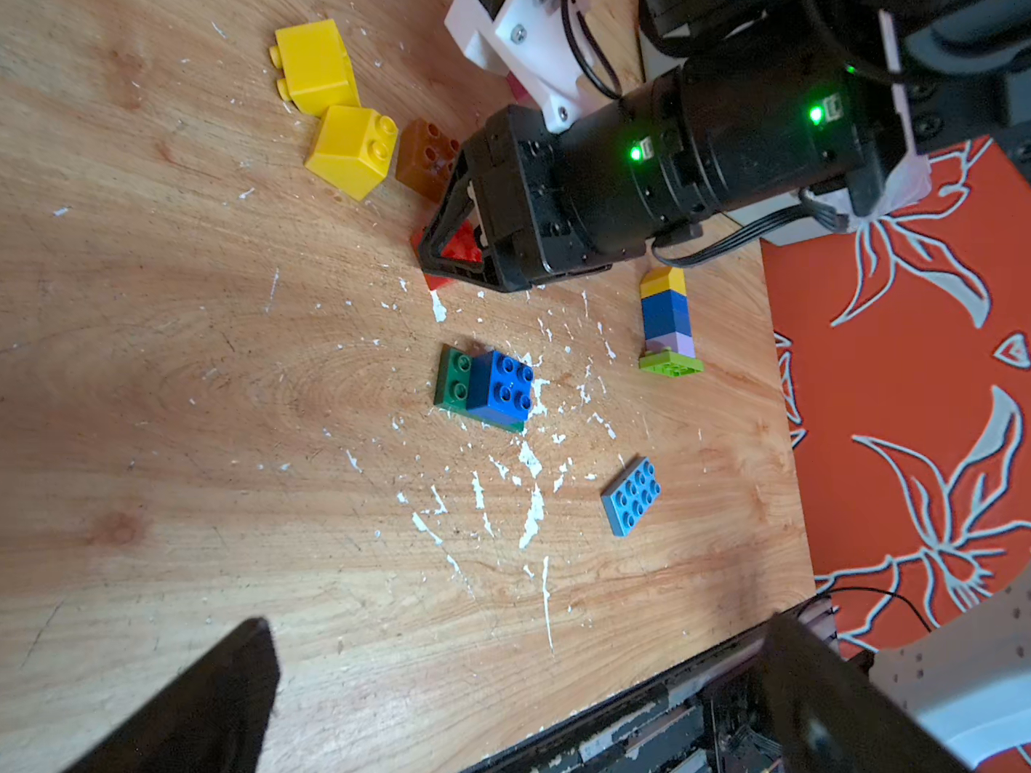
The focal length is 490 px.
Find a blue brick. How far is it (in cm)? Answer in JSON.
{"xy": [499, 382], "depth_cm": 28.9}
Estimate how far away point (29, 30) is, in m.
0.180
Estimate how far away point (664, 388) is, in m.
0.468
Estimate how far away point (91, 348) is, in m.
0.176
